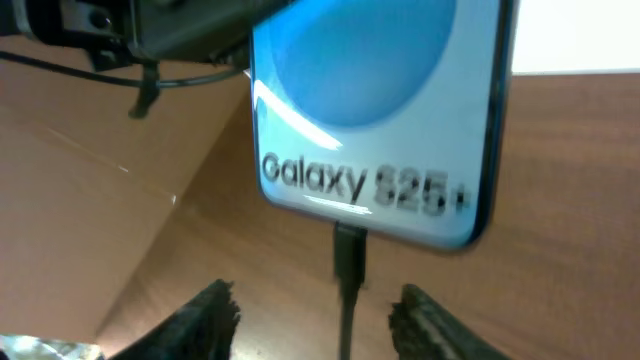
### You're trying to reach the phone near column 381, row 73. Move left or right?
right

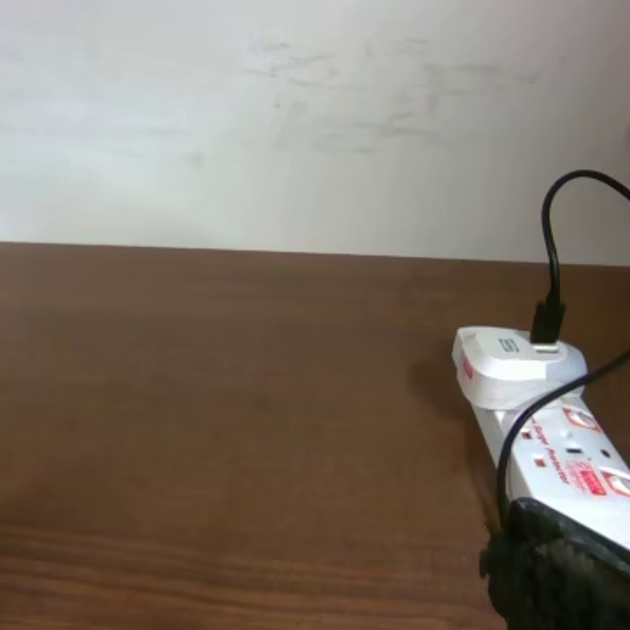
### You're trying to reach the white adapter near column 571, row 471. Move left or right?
right

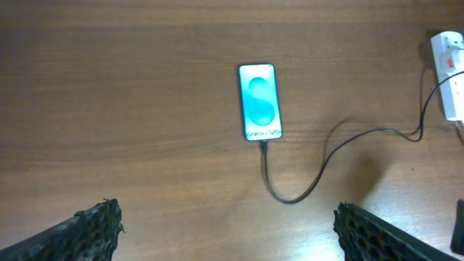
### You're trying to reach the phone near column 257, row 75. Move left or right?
right

